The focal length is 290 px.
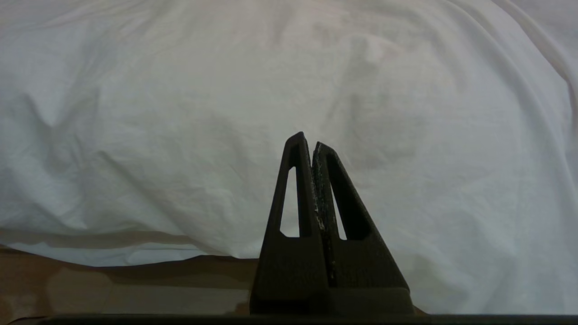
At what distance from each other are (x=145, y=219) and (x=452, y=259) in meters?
0.343

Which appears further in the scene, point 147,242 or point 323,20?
point 147,242

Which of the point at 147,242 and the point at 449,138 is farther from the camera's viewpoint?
the point at 147,242

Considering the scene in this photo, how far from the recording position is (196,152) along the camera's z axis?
0.293 metres

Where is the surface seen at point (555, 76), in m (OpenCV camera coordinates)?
(0.296, -0.098, 0.327)

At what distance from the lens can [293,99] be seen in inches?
11.39

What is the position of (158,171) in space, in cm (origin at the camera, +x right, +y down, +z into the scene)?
(-14.5, 0.9, 31.9)

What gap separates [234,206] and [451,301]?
0.227 m

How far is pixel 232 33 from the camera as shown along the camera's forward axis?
318 millimetres

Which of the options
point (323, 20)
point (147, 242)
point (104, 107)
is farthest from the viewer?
point (147, 242)

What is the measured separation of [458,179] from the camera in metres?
0.252

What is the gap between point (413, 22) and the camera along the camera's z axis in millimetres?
363

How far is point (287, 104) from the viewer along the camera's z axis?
11.24 inches

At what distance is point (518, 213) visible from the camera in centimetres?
24.5

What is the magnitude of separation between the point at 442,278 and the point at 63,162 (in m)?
0.398

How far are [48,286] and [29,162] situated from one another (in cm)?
63.1

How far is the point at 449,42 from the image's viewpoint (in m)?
0.336

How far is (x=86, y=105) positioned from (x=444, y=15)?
433mm

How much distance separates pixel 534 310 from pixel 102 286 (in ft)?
2.835

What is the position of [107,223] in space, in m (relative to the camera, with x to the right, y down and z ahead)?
(-0.233, 0.076, 0.367)

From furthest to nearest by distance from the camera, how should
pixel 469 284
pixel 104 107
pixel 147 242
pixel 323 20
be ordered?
pixel 147 242 → pixel 323 20 → pixel 104 107 → pixel 469 284

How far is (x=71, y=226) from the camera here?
35.5 cm

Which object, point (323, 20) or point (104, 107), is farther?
point (323, 20)
